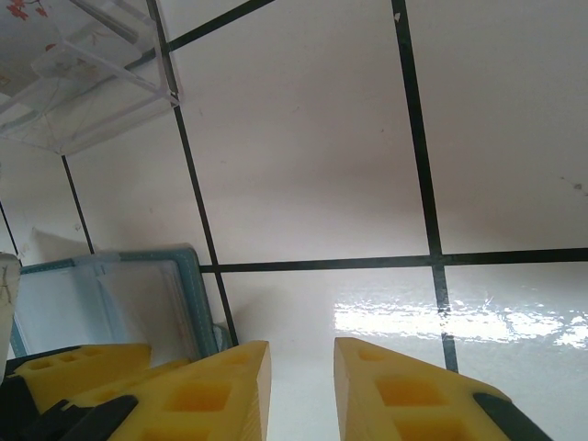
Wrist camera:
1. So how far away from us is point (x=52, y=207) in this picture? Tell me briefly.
232 millimeters from the camera.
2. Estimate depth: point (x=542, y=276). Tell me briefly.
Somewhere near 107 millimeters.
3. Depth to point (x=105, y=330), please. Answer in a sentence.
Point (x=105, y=330) sits about 234 millimeters away.
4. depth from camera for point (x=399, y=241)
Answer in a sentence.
It's about 126 millimeters away.
